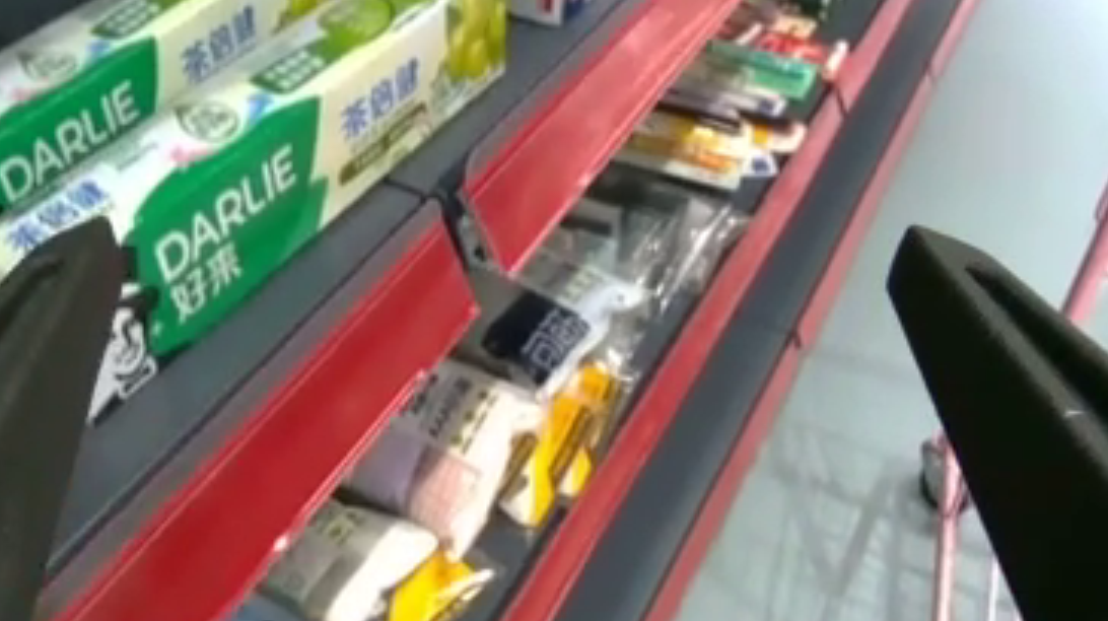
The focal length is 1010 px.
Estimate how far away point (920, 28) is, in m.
1.885
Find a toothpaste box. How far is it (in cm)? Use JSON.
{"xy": [245, 165], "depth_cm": 29.7}
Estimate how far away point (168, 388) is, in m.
0.295
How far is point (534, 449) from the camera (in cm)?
73.5
